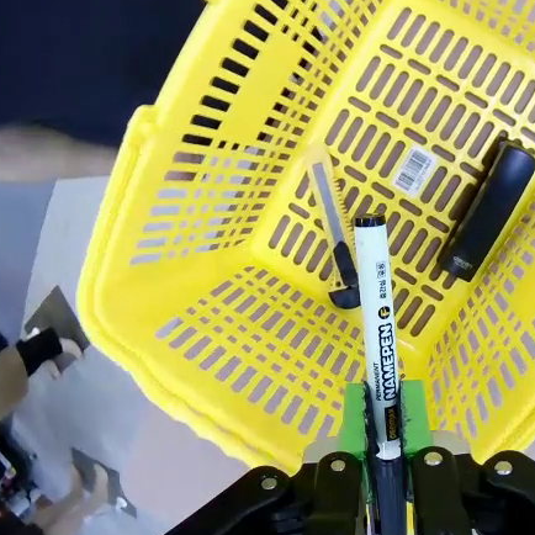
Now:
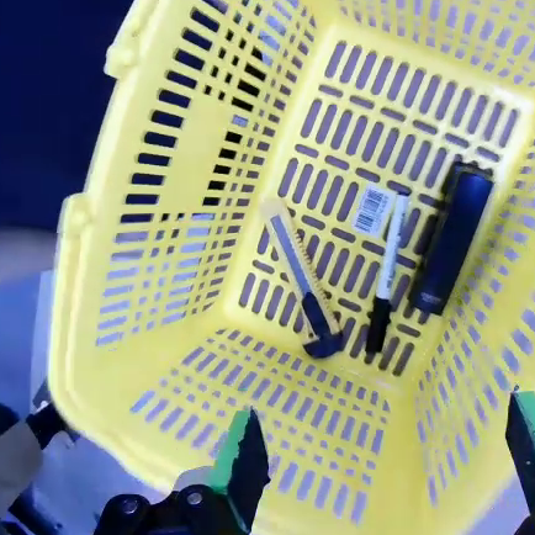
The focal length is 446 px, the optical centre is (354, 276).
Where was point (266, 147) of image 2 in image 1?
[322, 94]
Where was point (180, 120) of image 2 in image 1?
[256, 52]
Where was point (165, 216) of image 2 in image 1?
[222, 143]
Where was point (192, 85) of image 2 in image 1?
[273, 22]
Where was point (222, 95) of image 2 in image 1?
[296, 37]
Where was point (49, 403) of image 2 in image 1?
[44, 329]
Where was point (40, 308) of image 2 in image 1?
[43, 236]
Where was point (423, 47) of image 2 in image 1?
[484, 26]
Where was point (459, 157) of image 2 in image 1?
[504, 133]
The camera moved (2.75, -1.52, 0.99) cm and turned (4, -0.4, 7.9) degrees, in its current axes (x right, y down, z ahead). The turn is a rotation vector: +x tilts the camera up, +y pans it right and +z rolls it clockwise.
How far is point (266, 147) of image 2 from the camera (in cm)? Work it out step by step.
In image 1: (322, 94)
Lens distortion: too large to triangulate
Depth ≈ 34.4 cm
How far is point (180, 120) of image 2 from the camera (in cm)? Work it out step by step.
In image 1: (256, 52)
Lens distortion: too large to triangulate
Depth ≈ 23.3 cm
